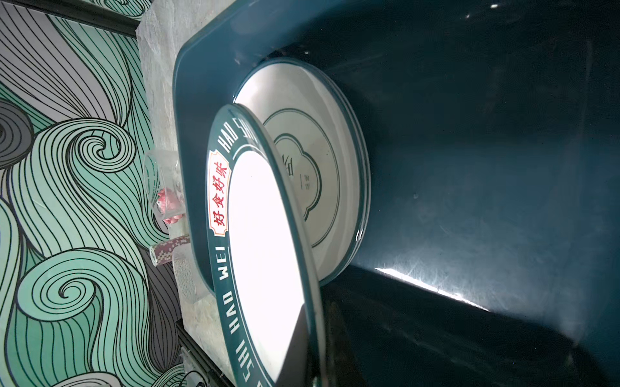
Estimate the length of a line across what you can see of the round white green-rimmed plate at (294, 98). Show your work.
True span: about 15.9 cm
Edges: (271, 59), (359, 245)
Apparent span = sqrt((359 - 271)^2 + (245 - 59)^2) = 206 px
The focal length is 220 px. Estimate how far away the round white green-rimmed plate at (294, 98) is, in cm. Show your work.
Distance from the camera = focal length * true span / apparent span = 220 * 15.9 / 206 = 17.0 cm
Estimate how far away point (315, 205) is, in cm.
19.9
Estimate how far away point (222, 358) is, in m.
0.46
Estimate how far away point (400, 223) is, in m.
0.17
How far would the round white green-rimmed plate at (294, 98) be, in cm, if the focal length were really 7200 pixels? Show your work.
Distance from the camera = focal length * true span / apparent span = 7200 * 15.9 / 206 = 555.7 cm
